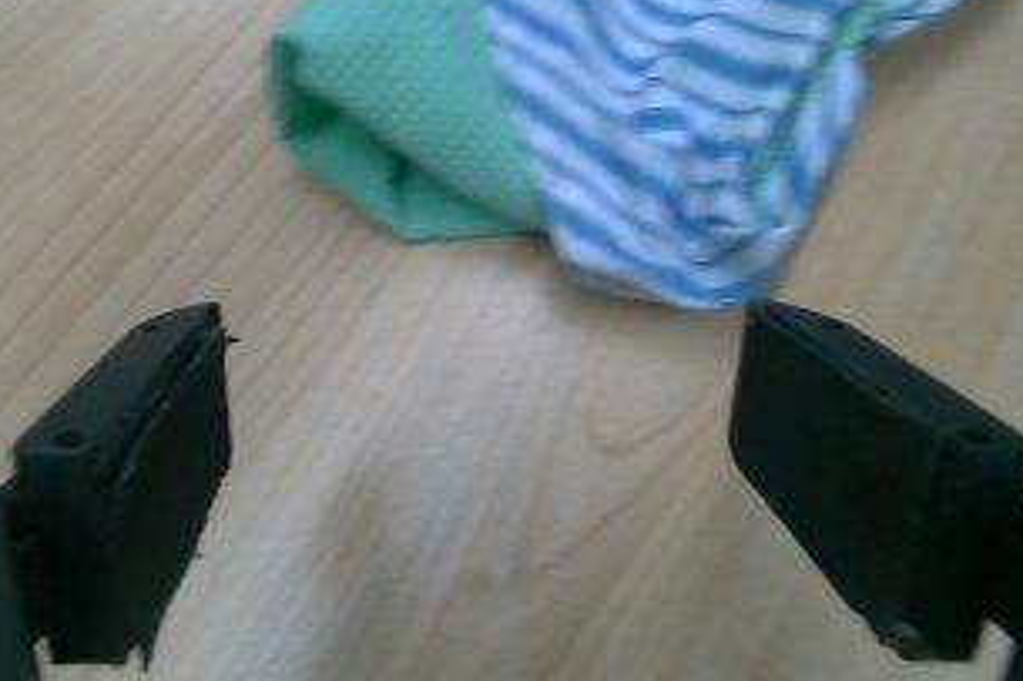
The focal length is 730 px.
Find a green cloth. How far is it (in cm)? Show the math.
Pixel: (387, 88)
Edge pixels: (281, 117), (490, 57)
Span in pixels = sqrt((490 - 281)**2 + (117 - 57)**2) = 217 px
Real span ~ 4.9 cm
Distance from the camera = focal length * real span / span in pixels = 730 * 4.9 / 217 = 16.5 cm
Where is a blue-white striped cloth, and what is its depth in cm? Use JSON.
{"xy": [685, 15], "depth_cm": 17.5}
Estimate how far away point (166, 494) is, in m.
0.08
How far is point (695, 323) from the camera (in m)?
0.15
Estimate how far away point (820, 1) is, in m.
0.16
